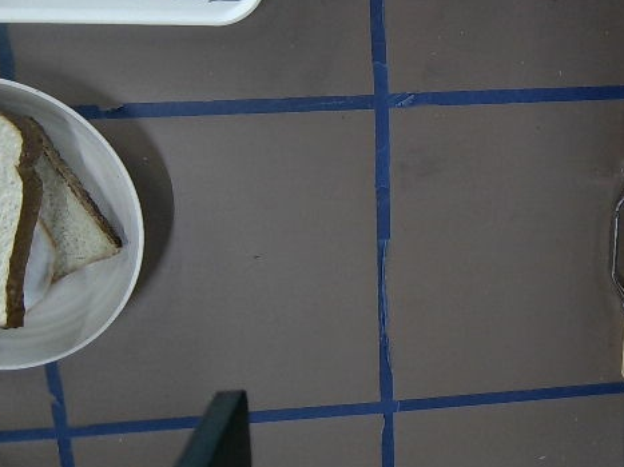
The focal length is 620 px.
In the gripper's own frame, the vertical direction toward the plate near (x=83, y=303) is down.
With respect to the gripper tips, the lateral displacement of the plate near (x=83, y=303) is 22 cm left.
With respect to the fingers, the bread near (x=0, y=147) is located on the left.
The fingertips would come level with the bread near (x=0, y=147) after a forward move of 23 cm.
